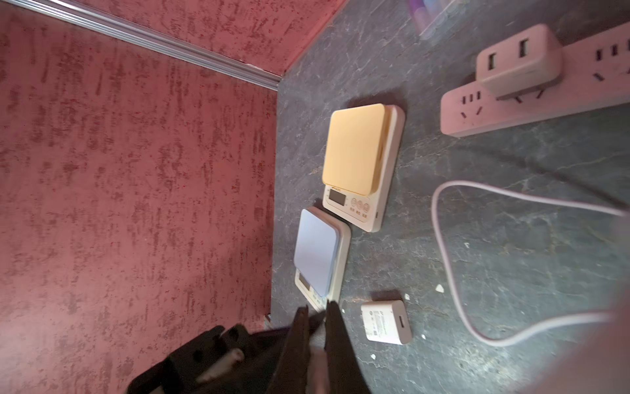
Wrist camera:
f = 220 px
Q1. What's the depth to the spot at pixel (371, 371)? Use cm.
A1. 34.0 centimeters

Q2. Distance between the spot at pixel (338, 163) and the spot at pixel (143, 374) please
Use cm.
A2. 32.8 centimeters

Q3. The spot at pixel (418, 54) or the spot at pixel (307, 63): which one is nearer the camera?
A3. The spot at pixel (418, 54)

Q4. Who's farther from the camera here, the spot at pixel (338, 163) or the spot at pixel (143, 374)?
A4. The spot at pixel (338, 163)

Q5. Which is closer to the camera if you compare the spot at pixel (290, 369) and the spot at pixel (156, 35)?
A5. The spot at pixel (290, 369)

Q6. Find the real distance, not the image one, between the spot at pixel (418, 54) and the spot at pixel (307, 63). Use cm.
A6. 33.6 centimeters

